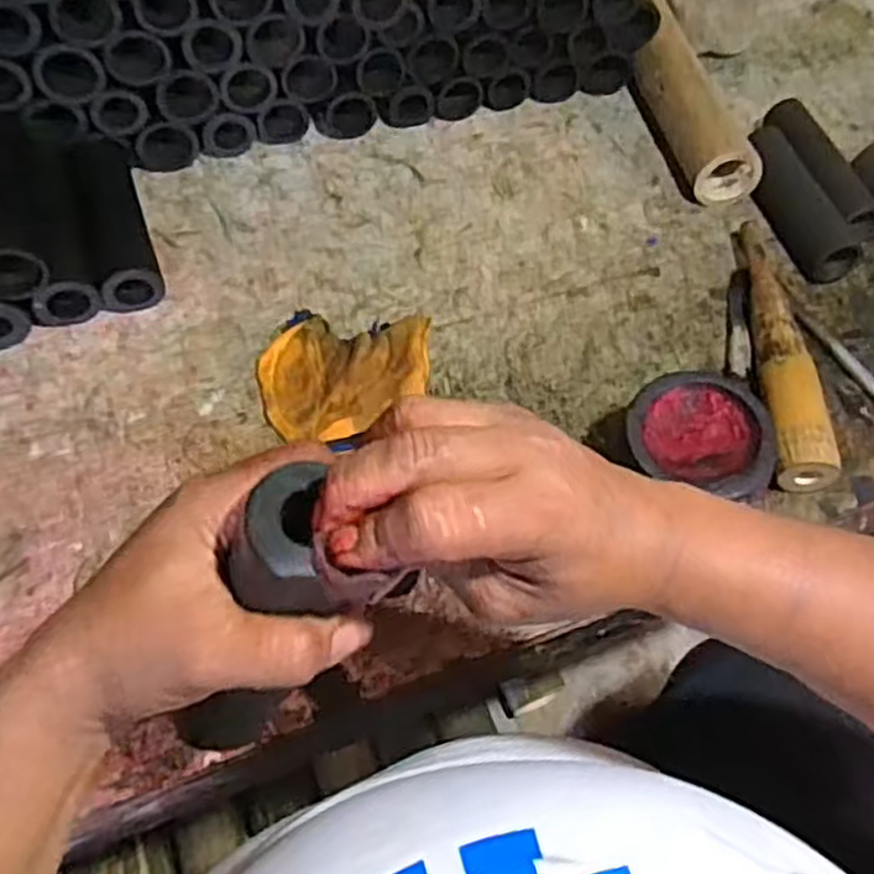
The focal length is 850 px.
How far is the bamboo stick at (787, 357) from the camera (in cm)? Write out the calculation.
Opposite edges: (755, 224), (808, 493)
True size ≈ 24.6 cm
Size in the image = √((808 − 755)² + (493 − 224)²) = 274 px
Depth = focal length × true size ÷ size in the image = 850 × 24.6 ÷ 274 = 76.3 cm
